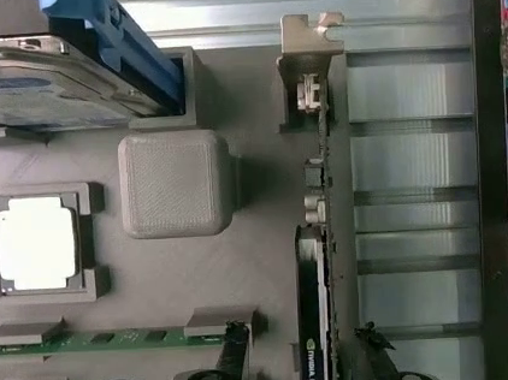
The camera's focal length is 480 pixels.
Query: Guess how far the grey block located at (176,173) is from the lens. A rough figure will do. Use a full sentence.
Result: From the viewpoint of this photo, the grey block located at (176,173) is 5 inches away.
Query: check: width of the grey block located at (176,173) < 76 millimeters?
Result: yes
